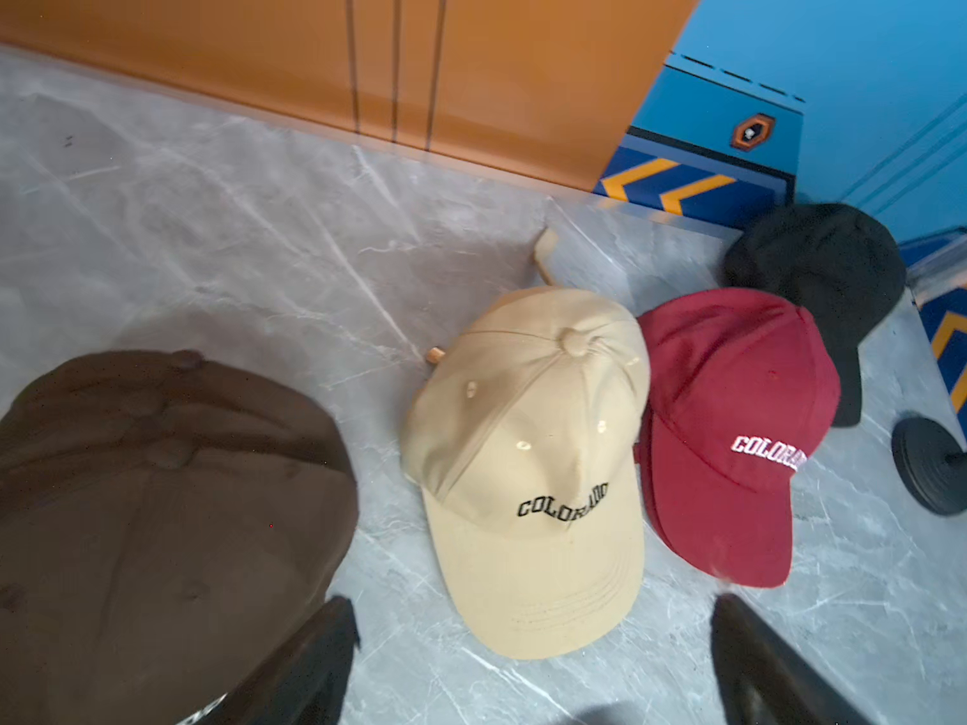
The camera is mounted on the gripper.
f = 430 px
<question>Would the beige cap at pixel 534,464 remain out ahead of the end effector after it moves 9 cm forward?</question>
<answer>yes</answer>
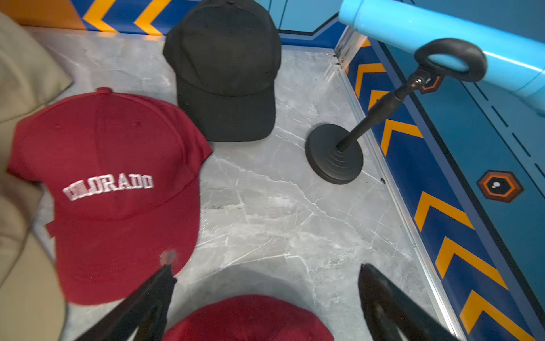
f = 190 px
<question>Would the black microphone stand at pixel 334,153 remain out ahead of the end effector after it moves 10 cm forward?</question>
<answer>yes</answer>
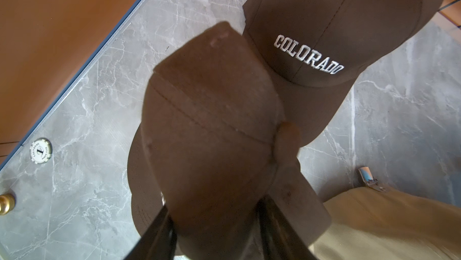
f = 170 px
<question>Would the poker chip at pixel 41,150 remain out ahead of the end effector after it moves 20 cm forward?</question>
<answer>no</answer>
